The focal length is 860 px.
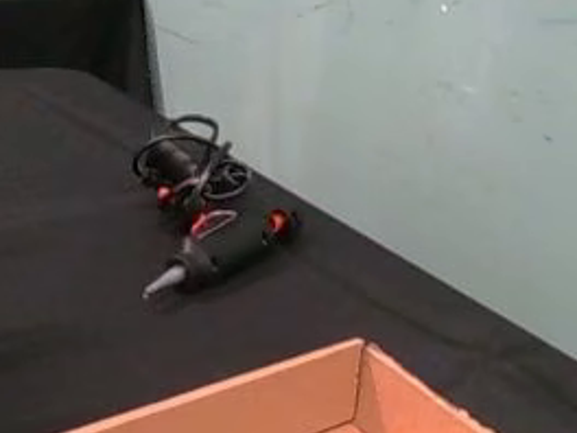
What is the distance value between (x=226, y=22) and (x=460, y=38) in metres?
0.41

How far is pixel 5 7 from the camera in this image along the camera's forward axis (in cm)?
118.9

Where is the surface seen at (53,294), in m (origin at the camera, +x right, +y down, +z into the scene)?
(-0.124, 0.041, 0.445)

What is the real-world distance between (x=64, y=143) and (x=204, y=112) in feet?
1.98

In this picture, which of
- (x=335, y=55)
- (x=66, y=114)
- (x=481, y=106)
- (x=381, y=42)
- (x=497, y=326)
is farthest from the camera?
(x=335, y=55)

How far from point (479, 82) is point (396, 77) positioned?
0.362ft

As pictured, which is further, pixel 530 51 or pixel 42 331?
pixel 530 51

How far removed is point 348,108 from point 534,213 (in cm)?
26.6

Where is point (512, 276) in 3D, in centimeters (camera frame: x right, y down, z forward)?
(20.6, 5.8, 82.6)

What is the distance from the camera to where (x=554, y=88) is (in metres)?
0.75

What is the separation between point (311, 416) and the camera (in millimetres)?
347

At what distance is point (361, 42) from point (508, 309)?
0.32 metres

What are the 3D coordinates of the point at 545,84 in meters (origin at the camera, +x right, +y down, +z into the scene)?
(0.210, -0.107, 0.760)

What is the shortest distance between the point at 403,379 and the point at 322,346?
91 mm

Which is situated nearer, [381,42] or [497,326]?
[497,326]

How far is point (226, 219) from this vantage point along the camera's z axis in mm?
486

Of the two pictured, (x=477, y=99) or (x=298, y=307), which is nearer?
(x=298, y=307)

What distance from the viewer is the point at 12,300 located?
1.434ft

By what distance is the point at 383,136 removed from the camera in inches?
36.95

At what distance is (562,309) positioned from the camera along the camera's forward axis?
0.79 meters

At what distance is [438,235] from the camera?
0.90 metres

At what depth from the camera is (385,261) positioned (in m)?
0.51

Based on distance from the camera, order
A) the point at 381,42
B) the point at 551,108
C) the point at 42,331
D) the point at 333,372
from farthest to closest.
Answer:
the point at 381,42 > the point at 551,108 > the point at 42,331 > the point at 333,372
